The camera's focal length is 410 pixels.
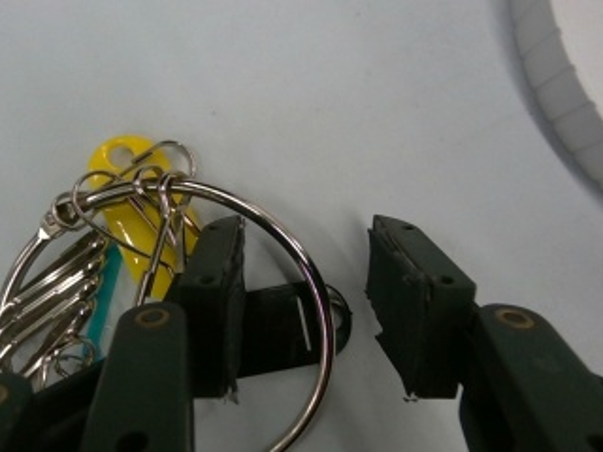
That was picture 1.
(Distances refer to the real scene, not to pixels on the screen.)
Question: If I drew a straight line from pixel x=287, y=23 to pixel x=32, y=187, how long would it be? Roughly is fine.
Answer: 9 centimetres.

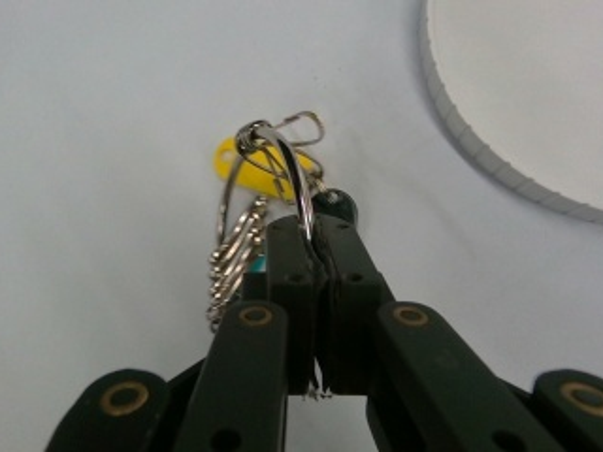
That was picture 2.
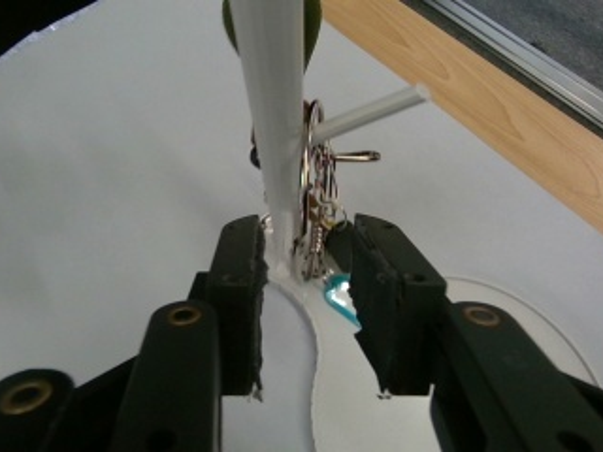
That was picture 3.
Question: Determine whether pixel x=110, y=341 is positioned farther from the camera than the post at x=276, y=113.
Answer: Yes.

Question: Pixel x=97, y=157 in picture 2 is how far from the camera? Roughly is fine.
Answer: 20 centimetres.

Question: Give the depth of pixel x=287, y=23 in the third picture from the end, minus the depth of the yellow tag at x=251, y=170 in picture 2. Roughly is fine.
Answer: -6 centimetres.

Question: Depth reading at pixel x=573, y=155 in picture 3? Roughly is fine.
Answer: 35 centimetres.

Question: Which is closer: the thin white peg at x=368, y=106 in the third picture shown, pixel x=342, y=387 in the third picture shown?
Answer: The thin white peg at x=368, y=106 in the third picture shown.

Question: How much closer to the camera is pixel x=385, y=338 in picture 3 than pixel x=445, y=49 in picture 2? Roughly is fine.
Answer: 9 centimetres.

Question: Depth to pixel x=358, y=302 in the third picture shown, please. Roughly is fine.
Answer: 10 centimetres.

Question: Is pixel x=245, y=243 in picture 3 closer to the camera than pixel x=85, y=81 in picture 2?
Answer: Yes.

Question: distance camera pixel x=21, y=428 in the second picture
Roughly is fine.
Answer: 18 centimetres.

